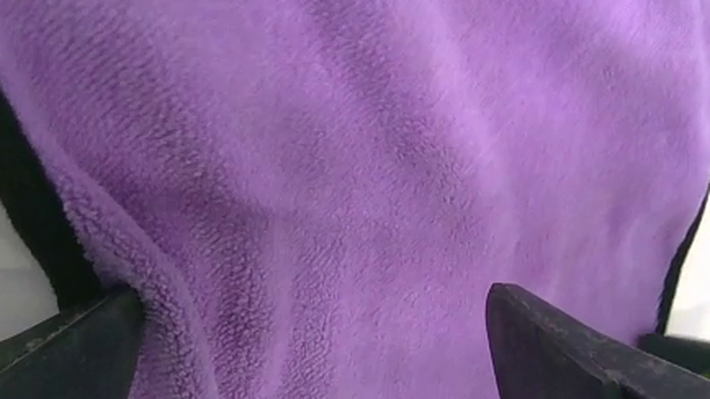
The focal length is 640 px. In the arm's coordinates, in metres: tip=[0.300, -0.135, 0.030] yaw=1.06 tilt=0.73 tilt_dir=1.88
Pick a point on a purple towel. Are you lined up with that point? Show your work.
Purple towel: at (337, 77)
Where the gripper would land if lowered vertically: (273, 263)
Offset right in the image ≈ 0.019 m
Offset up in the image ≈ 0.046 m
Image right, in the arm's axes = (cos(yaw), sin(yaw)) = (cos(1.06), sin(1.06)) = (0.489, 0.872)
Image up, in the arm's axes = (-sin(yaw), cos(yaw)) = (-0.872, 0.489)
Move = offset right × image right + offset up × image up = 0.019 × (0.489, 0.872) + 0.046 × (-0.872, 0.489) = (-0.031, 0.039) m
Target = tip + move = (0.300, -0.135) + (-0.031, 0.039) = (0.269, -0.096) m
Distance to move = √((-0.031)² + 0.039²) = 0.050 m
Lined up (within 0.02 m)? 0.050 ≥ 0.02, so no
